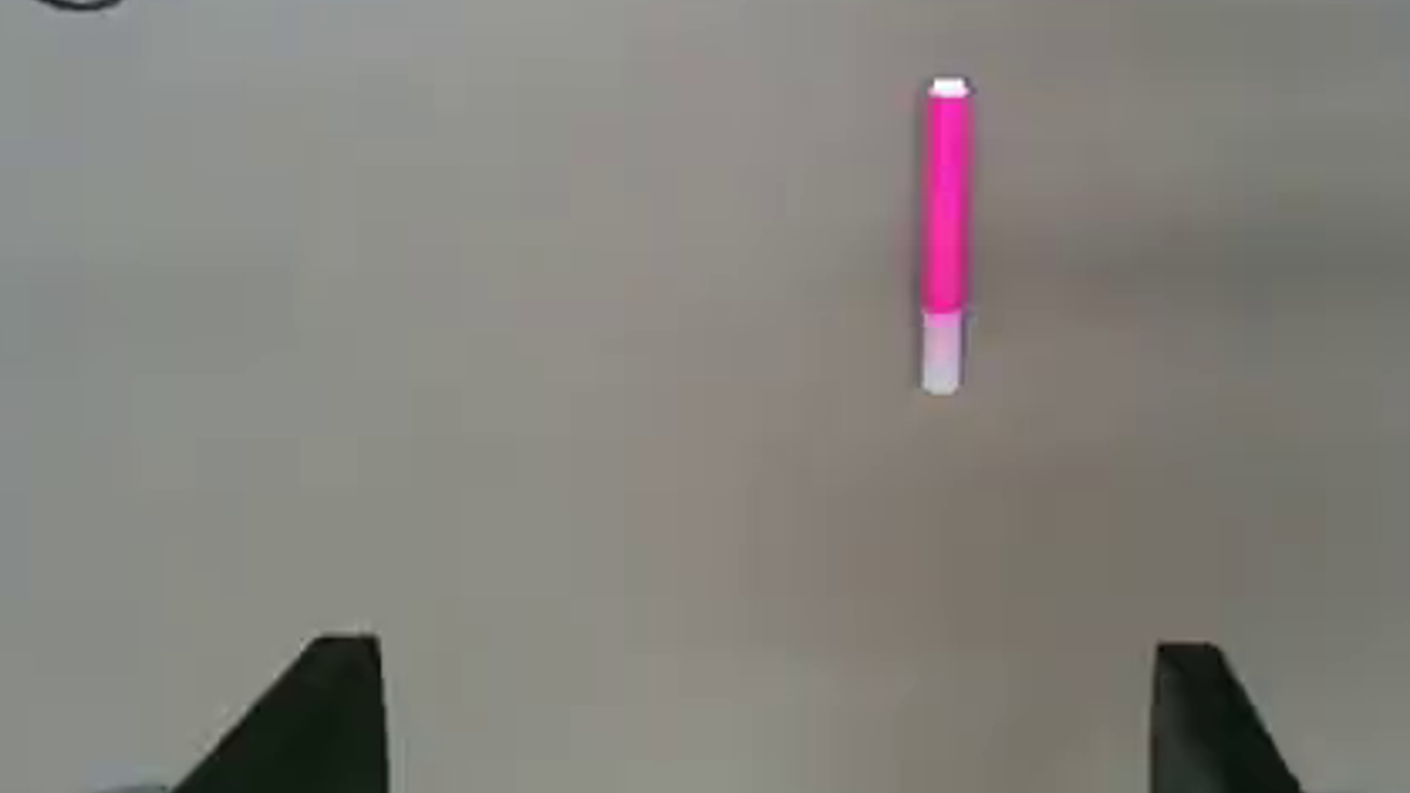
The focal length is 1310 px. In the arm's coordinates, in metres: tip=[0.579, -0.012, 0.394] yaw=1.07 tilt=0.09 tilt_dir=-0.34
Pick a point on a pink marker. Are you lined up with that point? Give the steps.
Pink marker: pixel (946, 234)
Spot straight below the gripper: (828, 158)
Gap right in the picture: about 0.049 m
Gap up in the picture: about -0.031 m
Picture right, in the arm's axes = (cos(yaw), sin(yaw)) = (cos(1.07), sin(1.07)) = (0.480, 0.877)
Picture up, in the arm's axes = (-sin(yaw), cos(yaw)) = (-0.877, 0.480)
Move = gap right * picture right + gap up * picture up = 0.049 * (0.480, 0.877) + (-0.031) * (-0.877, 0.480) = (0.051, 0.028) m
Goal = tip + move = (0.579, -0.012) + (0.051, 0.028) = (0.630, 0.016) m
Distance to move = sqrt(0.051^2 + 0.028^2) = 0.058 m
Lined up (within 0.02 m)? 0.058 >= 0.02, so no
